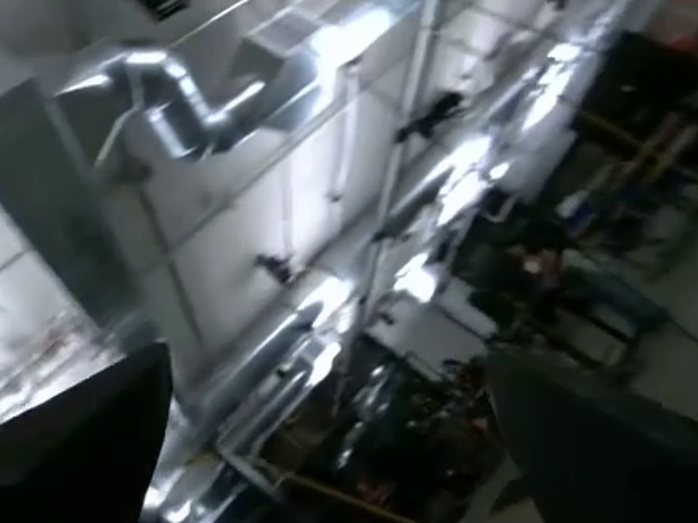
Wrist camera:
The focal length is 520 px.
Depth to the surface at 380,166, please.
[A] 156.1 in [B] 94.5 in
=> [A]
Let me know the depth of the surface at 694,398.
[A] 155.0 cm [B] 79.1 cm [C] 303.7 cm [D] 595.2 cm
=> [C]
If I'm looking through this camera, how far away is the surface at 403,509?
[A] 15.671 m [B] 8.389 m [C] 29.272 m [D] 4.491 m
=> [D]
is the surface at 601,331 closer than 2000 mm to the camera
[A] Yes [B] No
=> [B]
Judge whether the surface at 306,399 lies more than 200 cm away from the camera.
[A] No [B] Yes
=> [B]
